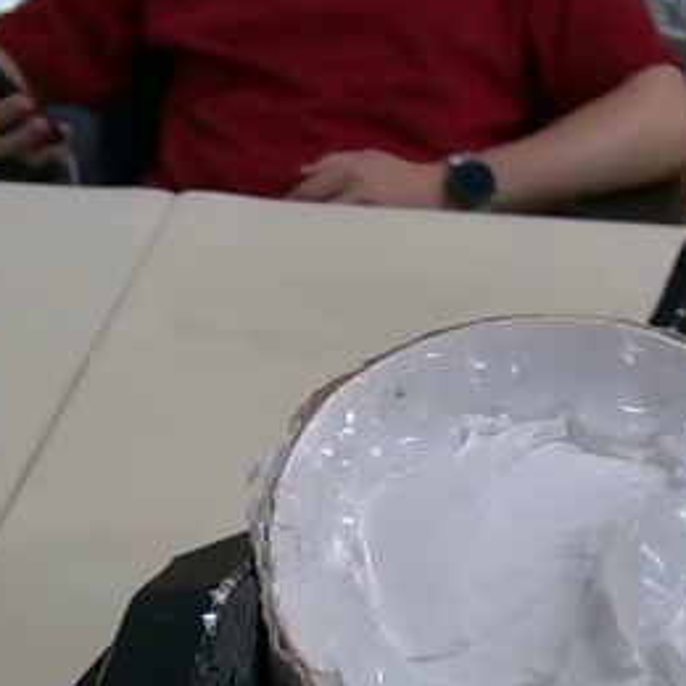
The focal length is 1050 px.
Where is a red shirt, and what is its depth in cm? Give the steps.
Location: (362, 19)
Edges: (10, 51), (644, 10)
Span in the image = sqrt((644 - 10)^2 + (51 - 10)^2) = 635 px
Actual span: about 55.4 cm
Depth = focal length * actual span / span in the image = 1050 * 55.4 / 635 = 91.6 cm
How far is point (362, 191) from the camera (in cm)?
82.0
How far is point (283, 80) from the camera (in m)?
0.874
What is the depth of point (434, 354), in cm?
10.6
